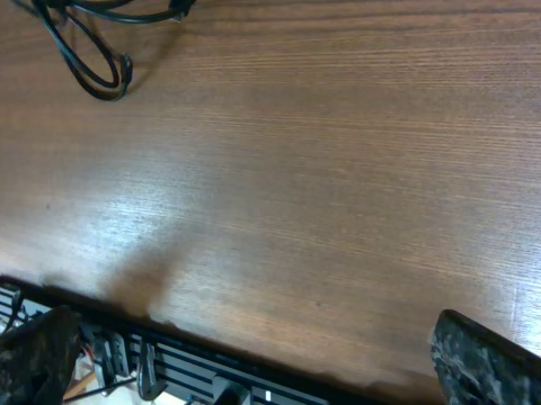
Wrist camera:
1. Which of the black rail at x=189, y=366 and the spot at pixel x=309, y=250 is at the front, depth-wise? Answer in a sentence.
From the camera's viewpoint, the closer of the black rail at x=189, y=366 and the spot at pixel x=309, y=250 is the spot at pixel x=309, y=250.
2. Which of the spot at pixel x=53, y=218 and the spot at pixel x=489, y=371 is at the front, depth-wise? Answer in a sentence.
From the camera's viewpoint, the closer of the spot at pixel x=53, y=218 and the spot at pixel x=489, y=371 is the spot at pixel x=489, y=371.
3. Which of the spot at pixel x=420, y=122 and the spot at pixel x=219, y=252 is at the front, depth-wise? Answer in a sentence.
From the camera's viewpoint, the closer of the spot at pixel x=420, y=122 and the spot at pixel x=219, y=252 is the spot at pixel x=420, y=122.
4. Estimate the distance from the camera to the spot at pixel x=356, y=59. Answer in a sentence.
The depth of the spot at pixel x=356, y=59 is 0.267 metres.
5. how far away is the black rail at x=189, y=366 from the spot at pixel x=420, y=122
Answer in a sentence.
The distance of the spot at pixel x=420, y=122 from the black rail at x=189, y=366 is about 0.349 metres.
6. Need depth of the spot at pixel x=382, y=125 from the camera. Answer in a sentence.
Relative to the camera, the spot at pixel x=382, y=125 sits at a depth of 0.273 metres.
